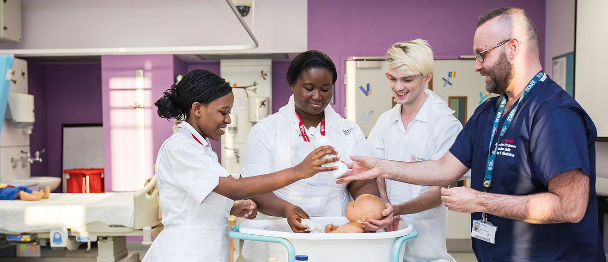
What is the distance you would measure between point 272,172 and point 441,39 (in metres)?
3.36

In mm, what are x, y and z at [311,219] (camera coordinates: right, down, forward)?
(26, 317, 1593)

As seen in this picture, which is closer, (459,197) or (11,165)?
(459,197)

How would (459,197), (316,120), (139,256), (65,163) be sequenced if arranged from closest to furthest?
1. (459,197)
2. (316,120)
3. (139,256)
4. (65,163)

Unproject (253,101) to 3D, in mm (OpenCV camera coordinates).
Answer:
(-563, -329, 4965)

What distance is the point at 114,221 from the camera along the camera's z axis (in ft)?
11.8

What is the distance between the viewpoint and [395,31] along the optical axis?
465 centimetres

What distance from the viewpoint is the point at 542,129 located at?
127 cm

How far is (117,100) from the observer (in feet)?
16.1

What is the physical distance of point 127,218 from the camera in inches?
142

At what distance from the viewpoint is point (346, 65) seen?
15.3ft

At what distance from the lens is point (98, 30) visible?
485cm

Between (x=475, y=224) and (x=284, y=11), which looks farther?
(x=284, y=11)

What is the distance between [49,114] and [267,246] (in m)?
5.73

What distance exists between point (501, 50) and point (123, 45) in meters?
4.35

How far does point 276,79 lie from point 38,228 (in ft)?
10.2

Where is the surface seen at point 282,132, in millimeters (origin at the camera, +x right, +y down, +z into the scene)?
(-92, 6, 1866)

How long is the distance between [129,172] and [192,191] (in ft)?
12.6

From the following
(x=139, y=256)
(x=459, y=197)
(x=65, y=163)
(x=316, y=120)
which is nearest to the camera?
(x=459, y=197)

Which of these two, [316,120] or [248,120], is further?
[248,120]

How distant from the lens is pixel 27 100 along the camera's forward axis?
4770 mm

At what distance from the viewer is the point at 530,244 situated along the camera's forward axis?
1.35m

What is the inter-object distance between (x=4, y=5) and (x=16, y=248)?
2459 millimetres
